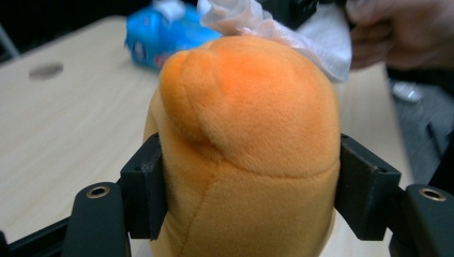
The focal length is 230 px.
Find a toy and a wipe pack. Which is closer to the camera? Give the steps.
Toy: at (246, 145), depth ~ 6.4 cm
Wipe pack: at (160, 34), depth ~ 32.5 cm
Comparison: 6.4 < 32.5
Closer to the camera: toy
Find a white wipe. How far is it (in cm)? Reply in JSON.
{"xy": [321, 36], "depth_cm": 13.4}
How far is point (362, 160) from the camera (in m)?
0.074
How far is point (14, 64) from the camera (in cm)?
39.4
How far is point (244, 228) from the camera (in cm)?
6.7
